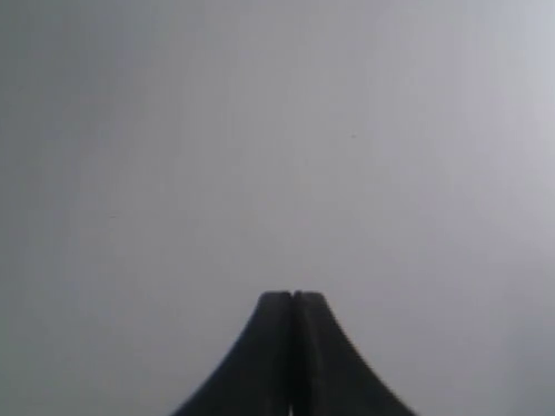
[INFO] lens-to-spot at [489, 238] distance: 86.1 cm.
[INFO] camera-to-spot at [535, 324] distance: 92.9 cm.
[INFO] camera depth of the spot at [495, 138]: 81.4 cm.
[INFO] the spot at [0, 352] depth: 61.1 cm.
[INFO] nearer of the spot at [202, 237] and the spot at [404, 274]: The spot at [202, 237].
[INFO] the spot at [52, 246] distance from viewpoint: 61.9 cm.
